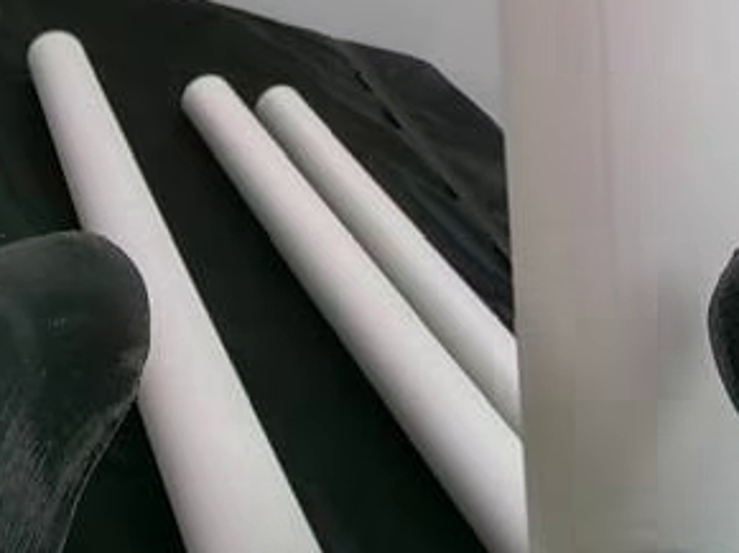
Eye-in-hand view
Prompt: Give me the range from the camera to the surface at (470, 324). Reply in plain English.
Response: From the viewpoint of this photo, the surface at (470, 324) is 39.4 cm away.

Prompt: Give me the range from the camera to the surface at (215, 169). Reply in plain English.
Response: From the viewpoint of this photo, the surface at (215, 169) is 51.2 cm away.

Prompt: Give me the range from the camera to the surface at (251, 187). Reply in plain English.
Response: From the viewpoint of this photo, the surface at (251, 187) is 45.8 cm away.

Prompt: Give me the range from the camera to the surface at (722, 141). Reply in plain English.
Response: From the viewpoint of this photo, the surface at (722, 141) is 11.0 cm away.

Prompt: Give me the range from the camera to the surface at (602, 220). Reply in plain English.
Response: From the viewpoint of this photo, the surface at (602, 220) is 11.2 cm away.

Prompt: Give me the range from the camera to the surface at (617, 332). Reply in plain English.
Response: From the viewpoint of this photo, the surface at (617, 332) is 11.3 cm away.

